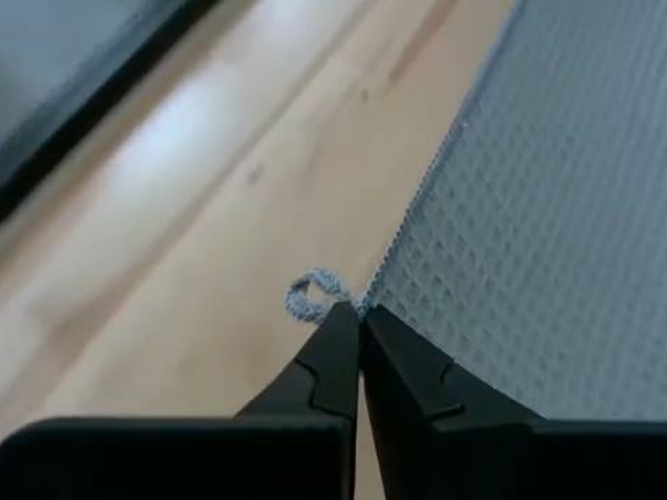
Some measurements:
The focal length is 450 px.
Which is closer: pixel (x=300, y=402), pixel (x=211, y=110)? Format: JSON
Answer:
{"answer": "pixel (x=300, y=402)"}
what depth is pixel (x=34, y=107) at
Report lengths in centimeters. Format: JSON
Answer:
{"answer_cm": 28.0}
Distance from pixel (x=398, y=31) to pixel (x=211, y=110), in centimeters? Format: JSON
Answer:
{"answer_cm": 12.2}
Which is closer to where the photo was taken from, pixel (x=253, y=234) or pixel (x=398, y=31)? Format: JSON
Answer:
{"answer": "pixel (x=253, y=234)"}
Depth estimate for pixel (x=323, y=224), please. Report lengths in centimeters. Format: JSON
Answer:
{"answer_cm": 22.2}
